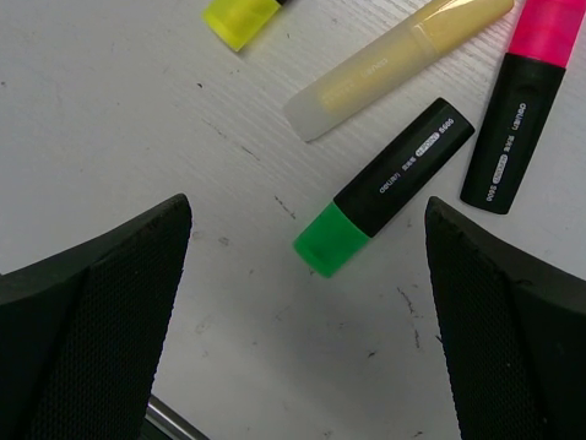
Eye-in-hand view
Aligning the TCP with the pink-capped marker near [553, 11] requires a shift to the right.
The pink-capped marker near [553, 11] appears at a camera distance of 20.8 centimetres.
